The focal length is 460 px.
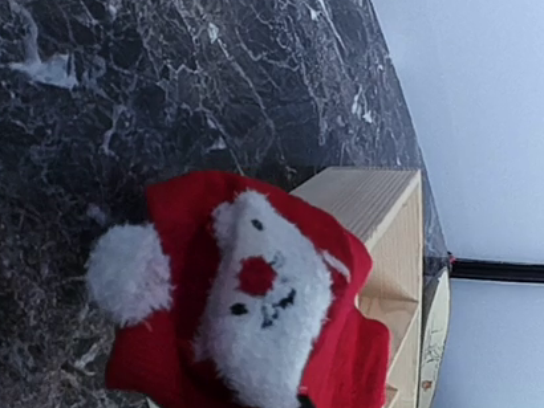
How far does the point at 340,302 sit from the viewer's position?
0.11 meters

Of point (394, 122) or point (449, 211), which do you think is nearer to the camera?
point (394, 122)

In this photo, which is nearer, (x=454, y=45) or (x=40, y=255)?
(x=40, y=255)

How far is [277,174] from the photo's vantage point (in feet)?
0.68

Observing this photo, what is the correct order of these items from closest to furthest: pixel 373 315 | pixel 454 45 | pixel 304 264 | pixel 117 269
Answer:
pixel 117 269, pixel 304 264, pixel 373 315, pixel 454 45

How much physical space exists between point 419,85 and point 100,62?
1.294 feet

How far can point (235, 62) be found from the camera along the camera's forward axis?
17.2cm

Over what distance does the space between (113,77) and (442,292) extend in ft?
1.78

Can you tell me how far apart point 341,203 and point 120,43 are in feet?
0.38

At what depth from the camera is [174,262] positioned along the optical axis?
0.10 m

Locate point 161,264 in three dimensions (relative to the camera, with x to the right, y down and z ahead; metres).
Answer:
(-0.024, 0.013, 0.096)

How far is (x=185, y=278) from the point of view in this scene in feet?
0.32

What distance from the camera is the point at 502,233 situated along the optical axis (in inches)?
27.74

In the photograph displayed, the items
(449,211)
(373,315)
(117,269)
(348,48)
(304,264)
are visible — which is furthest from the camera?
(449,211)

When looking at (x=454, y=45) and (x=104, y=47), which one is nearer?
(x=104, y=47)

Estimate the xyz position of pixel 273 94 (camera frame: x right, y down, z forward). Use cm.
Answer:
(0.1, -4.9, 19.9)

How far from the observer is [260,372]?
0.08 m

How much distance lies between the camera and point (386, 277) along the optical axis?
25.1cm

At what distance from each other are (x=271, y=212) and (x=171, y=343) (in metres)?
0.05

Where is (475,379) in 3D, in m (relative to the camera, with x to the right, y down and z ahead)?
(0.385, 0.338, 0.767)

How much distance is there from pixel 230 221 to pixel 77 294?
1.82 inches

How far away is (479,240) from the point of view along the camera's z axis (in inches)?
29.49

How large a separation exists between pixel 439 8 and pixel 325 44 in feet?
0.55
